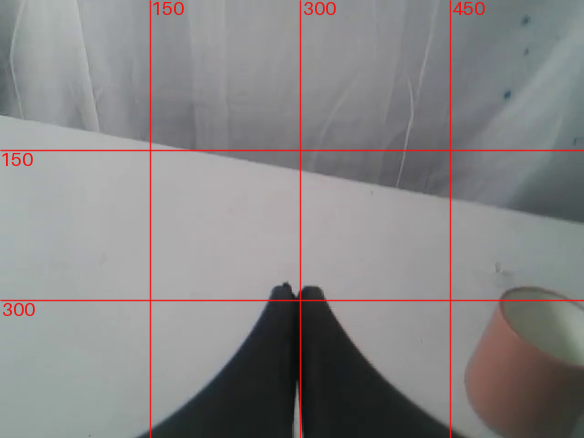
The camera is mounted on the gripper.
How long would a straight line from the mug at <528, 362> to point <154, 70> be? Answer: 71.4 centimeters
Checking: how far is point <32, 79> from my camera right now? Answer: 85.9 centimeters
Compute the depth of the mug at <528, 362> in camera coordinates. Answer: 31.2 centimeters
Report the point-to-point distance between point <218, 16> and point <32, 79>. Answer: 40.0 centimeters
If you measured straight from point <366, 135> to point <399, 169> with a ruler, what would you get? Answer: 8.4 centimeters
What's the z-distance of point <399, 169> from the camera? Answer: 78.0 centimeters
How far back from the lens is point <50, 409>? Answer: 31.9 centimeters
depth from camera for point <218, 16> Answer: 72.5 centimeters
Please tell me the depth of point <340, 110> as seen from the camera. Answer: 75.5 centimeters
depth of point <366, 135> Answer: 76.3 centimeters
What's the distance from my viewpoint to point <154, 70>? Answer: 79.5 centimeters
